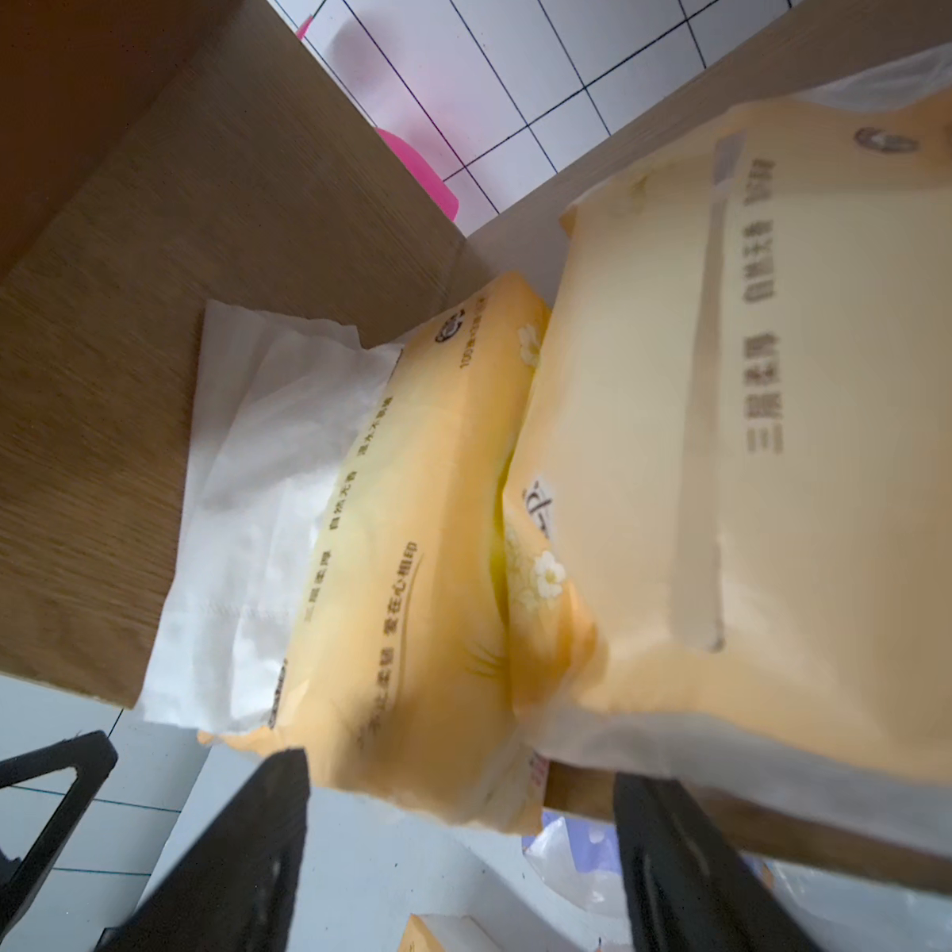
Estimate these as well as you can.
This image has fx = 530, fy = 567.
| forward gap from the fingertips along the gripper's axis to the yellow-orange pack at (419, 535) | 3.2 cm |
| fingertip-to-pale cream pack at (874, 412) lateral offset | right by 4.7 cm |
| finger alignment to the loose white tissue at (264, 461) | left by 6.0 cm; up by 2.2 cm |
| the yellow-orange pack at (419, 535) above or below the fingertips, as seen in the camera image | above |
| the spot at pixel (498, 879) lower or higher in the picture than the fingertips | lower |
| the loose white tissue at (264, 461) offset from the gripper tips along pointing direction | 7.8 cm |
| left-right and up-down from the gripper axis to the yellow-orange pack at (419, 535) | left by 1.1 cm; up by 2.8 cm |
